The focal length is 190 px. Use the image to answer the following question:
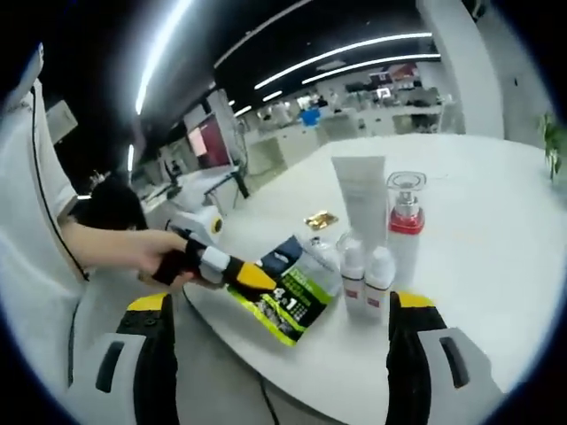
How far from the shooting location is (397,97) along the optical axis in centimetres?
321.9

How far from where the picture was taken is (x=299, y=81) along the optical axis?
4.034 metres

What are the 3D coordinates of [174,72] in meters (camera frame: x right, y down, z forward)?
(-0.428, -0.567, 0.500)

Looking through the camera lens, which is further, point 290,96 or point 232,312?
point 290,96

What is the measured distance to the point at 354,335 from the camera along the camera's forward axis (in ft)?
0.616

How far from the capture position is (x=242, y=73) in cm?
350.2

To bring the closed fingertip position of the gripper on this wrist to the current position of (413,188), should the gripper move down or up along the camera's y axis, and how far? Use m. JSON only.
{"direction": "up", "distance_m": 0.077}

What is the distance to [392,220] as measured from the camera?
162 mm

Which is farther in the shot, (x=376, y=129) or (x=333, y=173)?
(x=376, y=129)

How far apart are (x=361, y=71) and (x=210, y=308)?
5.237m

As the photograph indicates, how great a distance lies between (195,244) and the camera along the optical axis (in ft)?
0.753

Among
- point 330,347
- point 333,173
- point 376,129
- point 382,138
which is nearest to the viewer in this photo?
point 330,347

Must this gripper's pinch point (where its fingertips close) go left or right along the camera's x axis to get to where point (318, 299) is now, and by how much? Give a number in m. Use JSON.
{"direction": "right", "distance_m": 0.038}

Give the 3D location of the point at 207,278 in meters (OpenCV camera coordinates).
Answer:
(-0.097, 0.087, 0.226)

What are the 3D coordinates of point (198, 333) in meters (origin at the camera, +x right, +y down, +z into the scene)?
(-0.150, 0.218, 0.265)

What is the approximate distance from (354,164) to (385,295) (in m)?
0.137

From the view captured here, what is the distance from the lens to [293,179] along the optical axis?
0.762 metres

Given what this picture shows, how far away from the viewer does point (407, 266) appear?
0.539 ft

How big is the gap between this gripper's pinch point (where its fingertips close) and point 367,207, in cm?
11.7

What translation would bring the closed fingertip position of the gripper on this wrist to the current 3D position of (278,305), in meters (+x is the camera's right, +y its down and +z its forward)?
(-0.014, 0.057, 0.081)

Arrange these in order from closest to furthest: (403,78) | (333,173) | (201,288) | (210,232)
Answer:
1. (210,232)
2. (201,288)
3. (333,173)
4. (403,78)

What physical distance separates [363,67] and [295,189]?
4793 mm

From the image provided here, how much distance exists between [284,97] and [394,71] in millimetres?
3028

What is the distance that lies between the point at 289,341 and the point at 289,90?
531.2 centimetres

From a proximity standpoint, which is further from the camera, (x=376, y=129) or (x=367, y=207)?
(x=376, y=129)

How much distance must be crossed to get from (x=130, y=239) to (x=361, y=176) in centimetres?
31.3

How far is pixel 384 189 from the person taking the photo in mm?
163
